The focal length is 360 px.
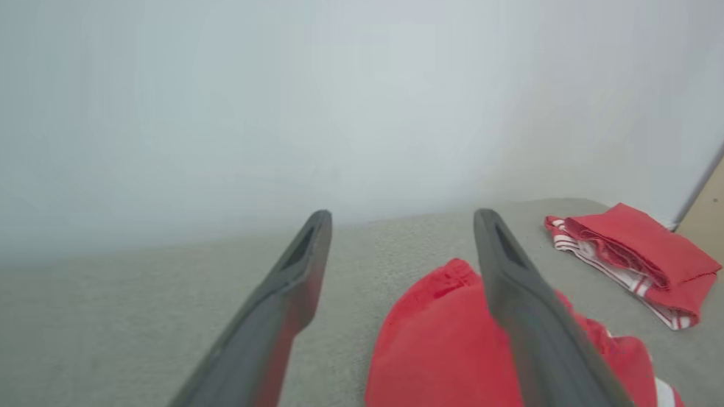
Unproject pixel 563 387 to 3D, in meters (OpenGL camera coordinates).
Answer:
(0.035, -0.032, -0.057)

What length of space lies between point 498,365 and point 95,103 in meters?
0.461

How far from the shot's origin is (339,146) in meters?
0.532

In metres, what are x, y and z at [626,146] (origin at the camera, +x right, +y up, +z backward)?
(0.636, 0.140, -0.788)

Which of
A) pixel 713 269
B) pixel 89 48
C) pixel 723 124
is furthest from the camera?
pixel 723 124

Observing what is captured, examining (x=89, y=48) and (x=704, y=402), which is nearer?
(x=704, y=402)

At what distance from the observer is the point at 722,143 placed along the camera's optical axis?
37.84 inches

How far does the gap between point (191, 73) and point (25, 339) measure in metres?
0.296

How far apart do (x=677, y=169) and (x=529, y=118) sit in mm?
674

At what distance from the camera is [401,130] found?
0.556 metres

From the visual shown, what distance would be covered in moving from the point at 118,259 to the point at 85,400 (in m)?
0.147

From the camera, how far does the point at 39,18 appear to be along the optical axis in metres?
0.351

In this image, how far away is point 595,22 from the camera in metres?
0.586

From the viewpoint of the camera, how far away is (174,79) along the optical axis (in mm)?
415

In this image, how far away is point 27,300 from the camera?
27.8cm

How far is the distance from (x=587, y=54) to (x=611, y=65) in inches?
3.17

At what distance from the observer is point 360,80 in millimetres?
494

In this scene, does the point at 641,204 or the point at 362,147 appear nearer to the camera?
the point at 362,147

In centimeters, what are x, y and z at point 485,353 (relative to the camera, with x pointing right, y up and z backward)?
(6.7, -8.2, -18.5)

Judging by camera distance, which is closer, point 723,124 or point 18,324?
point 18,324

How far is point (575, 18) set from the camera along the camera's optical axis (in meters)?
0.567

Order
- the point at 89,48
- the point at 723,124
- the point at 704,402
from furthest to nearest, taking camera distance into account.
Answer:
the point at 723,124
the point at 89,48
the point at 704,402

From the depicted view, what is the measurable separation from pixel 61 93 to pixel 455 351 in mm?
452
